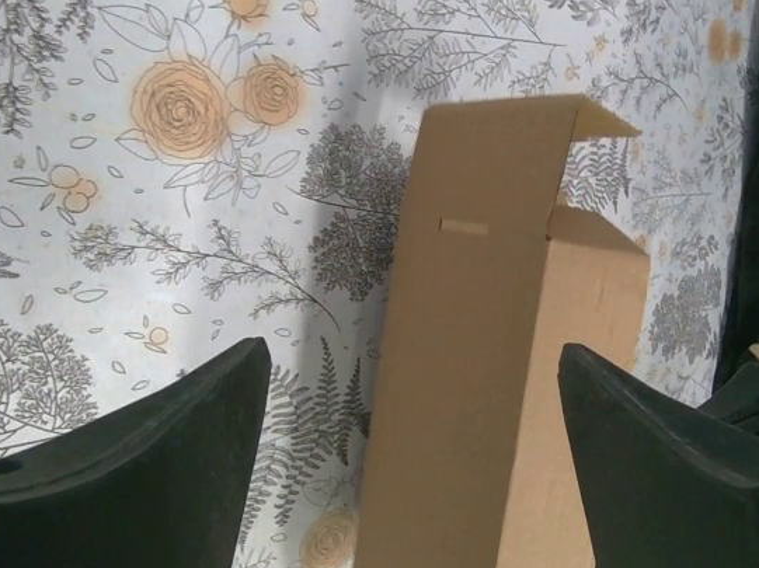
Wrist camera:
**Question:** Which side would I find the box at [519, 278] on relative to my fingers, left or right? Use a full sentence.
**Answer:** The side of the gripper that the box at [519, 278] is on is the right.

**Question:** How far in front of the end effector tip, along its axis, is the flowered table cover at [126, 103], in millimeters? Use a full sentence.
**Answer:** The flowered table cover at [126, 103] lies ahead of the gripper tips, along the gripper axis, by 114 millimeters.

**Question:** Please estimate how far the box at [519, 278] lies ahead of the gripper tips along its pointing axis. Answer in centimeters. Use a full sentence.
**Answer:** The fingertips would draw level with the box at [519, 278] after a forward move of 6.1 centimeters.

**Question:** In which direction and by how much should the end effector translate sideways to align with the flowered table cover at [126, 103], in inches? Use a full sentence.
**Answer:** Taken left-right from the claw, the flowered table cover at [126, 103] is located 4.4 inches to the left.

